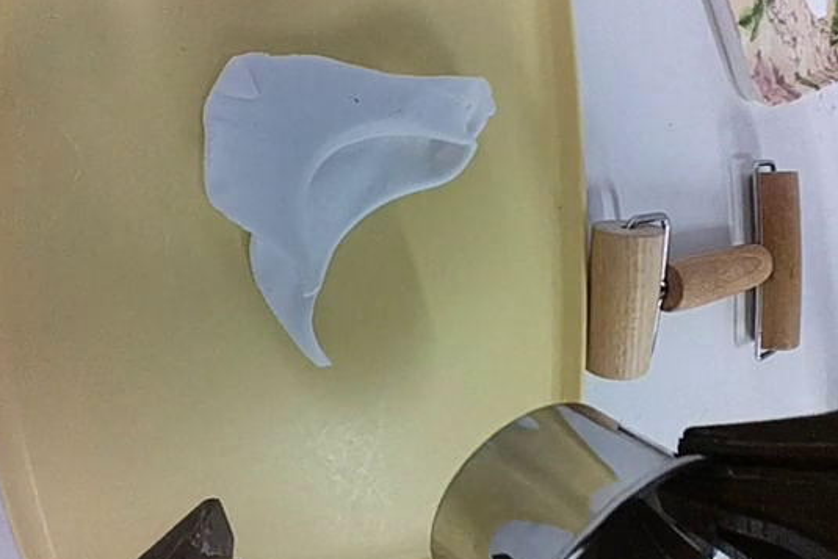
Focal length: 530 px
**Is the right half of the image free of the cutter located at 549,512?
(A) no (B) yes**
A

**Suppose I mirror this picture across its horizontal axis. Would the cutter located at 549,512 then appear on the left or right?
(A) right (B) left**
A

